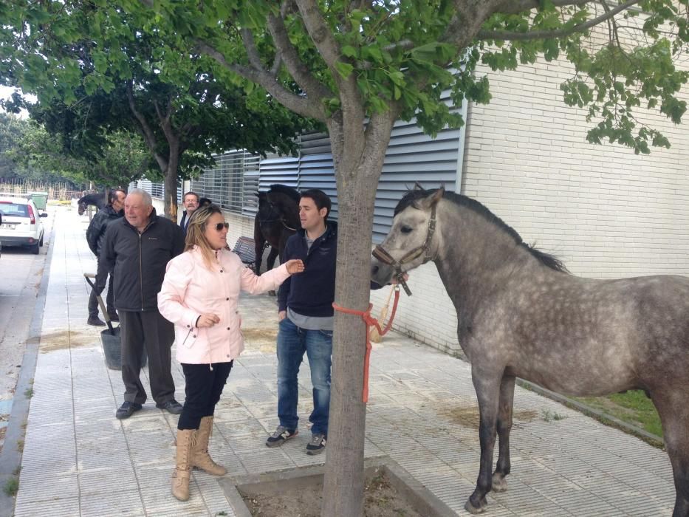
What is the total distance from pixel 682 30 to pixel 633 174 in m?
4.07

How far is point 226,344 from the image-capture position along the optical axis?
3809 mm

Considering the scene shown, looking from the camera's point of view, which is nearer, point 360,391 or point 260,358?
point 360,391

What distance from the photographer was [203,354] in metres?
3.70

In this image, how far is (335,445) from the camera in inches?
131

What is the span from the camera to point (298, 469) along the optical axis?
405 cm

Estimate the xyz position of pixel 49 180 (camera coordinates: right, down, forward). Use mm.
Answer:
(-36821, -9712, 70500)

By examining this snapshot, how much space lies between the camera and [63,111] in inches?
412

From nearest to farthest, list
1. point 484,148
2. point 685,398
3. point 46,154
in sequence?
point 685,398 < point 484,148 < point 46,154

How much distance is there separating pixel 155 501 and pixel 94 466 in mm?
756

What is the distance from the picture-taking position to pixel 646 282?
327cm

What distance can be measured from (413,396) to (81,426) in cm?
318

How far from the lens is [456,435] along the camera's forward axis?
496 cm

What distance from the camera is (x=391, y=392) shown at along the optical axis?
6043mm

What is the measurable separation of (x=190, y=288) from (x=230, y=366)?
64 cm

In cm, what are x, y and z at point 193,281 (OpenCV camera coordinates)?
(-100, 15, 374)

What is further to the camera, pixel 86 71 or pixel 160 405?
pixel 86 71

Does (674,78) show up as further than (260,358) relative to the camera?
No

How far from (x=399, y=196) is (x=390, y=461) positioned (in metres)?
5.08

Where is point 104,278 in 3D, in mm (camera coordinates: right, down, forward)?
(-2846, 241, 6707)

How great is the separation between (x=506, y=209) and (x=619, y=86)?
8.98ft

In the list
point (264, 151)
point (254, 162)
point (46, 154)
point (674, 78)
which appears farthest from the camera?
point (46, 154)

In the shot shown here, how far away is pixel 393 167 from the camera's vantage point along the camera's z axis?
8750 mm
